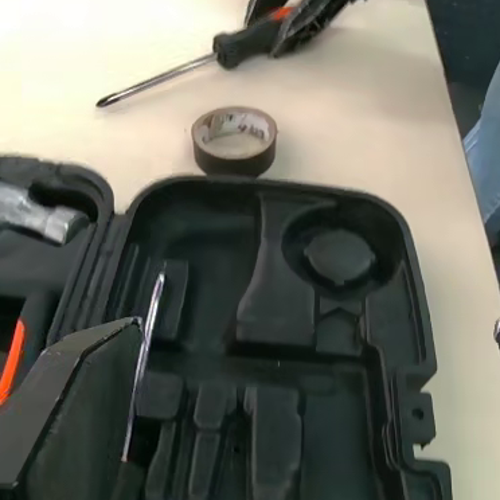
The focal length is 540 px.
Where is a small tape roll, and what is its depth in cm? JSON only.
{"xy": [235, 136], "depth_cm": 32.2}
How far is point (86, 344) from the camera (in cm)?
8.0
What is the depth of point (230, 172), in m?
0.308
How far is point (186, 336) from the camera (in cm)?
23.7
